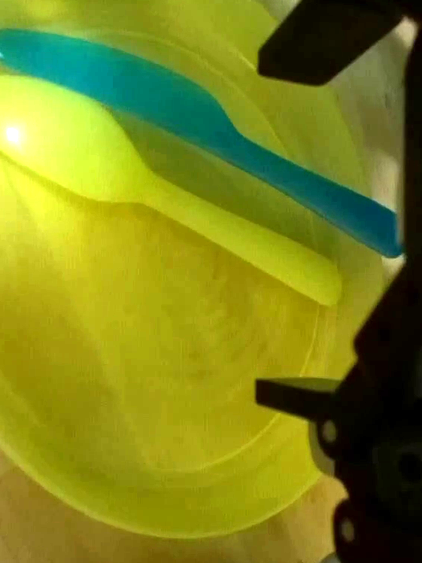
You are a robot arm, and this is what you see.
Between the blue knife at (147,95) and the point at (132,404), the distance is 0.098 m.
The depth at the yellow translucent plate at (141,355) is 0.179 m.
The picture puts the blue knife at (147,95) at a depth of 0.182 m.
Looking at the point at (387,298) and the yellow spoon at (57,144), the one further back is the yellow spoon at (57,144).
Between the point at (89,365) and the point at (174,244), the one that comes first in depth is the point at (89,365).
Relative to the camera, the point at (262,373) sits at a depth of 0.212 m.
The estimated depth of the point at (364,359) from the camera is 0.094 m.
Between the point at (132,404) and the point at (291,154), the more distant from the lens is the point at (291,154).
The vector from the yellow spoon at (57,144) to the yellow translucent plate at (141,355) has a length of 0.068 m.
